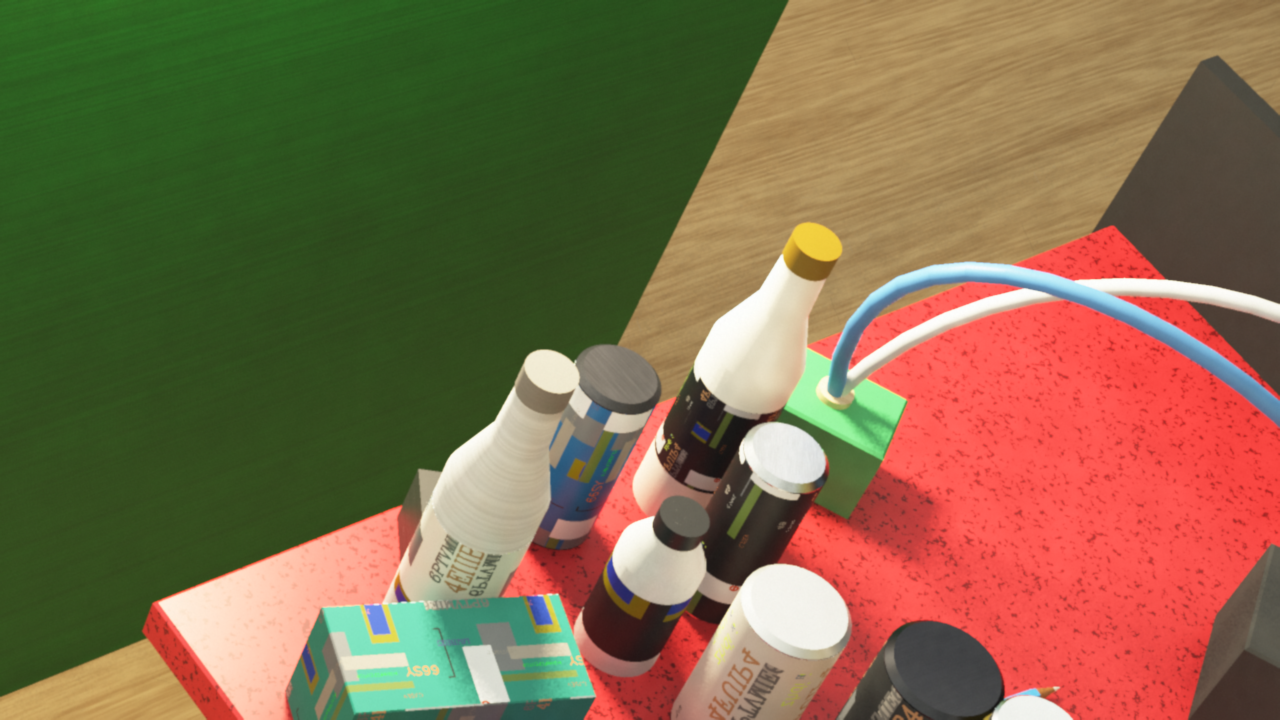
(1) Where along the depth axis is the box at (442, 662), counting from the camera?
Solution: 1.58 m
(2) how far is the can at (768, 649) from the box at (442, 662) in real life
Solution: 0.18 m
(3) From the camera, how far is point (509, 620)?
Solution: 1.62 m
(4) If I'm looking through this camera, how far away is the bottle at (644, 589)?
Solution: 1.67 m
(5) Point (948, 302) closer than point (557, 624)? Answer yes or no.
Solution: no
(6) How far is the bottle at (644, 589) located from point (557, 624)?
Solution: 0.07 m
